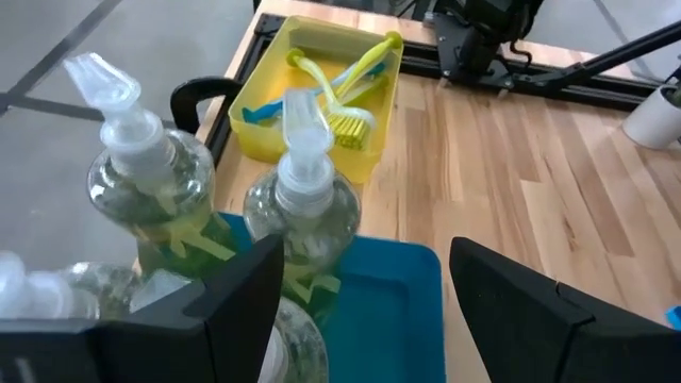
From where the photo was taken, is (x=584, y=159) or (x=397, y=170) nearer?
(x=397, y=170)

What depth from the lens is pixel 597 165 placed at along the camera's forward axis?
20.66 inches

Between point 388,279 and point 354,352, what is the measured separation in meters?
0.084

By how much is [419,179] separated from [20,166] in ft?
5.502

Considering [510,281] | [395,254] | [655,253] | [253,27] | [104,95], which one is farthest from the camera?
[253,27]

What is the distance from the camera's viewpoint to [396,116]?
53.2 centimetres

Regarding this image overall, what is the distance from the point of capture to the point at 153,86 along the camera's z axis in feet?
5.660

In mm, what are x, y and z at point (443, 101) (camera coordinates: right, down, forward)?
(166, -154, 568)

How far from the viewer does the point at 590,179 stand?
505 mm

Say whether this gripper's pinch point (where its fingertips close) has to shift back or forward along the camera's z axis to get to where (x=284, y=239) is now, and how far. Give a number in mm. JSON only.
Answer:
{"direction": "forward", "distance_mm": 56}

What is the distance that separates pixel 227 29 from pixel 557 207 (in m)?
2.169

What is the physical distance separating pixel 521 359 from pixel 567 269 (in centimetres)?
41.2

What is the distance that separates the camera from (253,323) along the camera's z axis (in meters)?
0.077

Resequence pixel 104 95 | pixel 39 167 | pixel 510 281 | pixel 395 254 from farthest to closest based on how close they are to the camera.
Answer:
pixel 39 167 > pixel 395 254 > pixel 104 95 > pixel 510 281

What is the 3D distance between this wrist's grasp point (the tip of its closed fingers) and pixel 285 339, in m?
0.056

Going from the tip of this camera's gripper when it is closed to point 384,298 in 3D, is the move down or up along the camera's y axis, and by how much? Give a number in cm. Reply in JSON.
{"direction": "down", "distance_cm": 9.0}

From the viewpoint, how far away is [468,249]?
0.095 meters

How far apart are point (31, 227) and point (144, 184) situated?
4.895 feet

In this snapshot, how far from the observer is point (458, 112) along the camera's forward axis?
1.825 feet

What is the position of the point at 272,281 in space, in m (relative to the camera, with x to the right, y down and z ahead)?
(-0.019, 0.023, 0.092)

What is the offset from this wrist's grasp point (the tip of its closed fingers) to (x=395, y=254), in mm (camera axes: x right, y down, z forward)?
(42, 40, 231)

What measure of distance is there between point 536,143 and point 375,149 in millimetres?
294

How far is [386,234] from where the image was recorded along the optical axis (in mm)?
407

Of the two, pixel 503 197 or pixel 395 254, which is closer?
pixel 395 254

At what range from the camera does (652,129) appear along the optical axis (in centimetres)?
54.5

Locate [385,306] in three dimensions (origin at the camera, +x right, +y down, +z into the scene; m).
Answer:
(0.045, 0.116, 0.357)

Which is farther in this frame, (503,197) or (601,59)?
(601,59)
